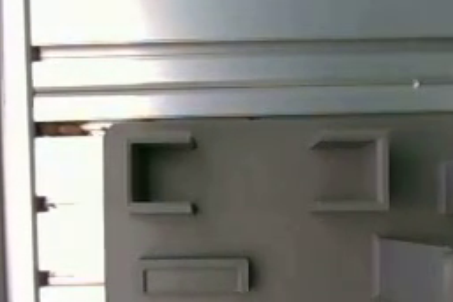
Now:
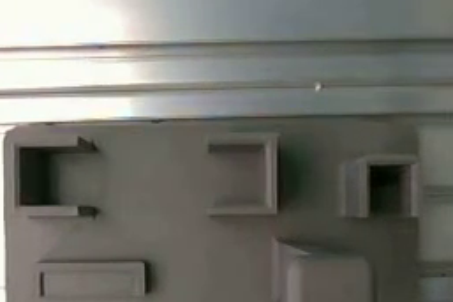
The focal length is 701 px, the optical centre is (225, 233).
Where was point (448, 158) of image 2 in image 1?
out of view
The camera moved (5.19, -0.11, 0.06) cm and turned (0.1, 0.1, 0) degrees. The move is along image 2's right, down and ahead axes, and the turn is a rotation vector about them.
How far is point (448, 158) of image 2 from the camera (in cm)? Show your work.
In image 1: out of view, so can't triangulate
Depth ≈ 37.3 cm
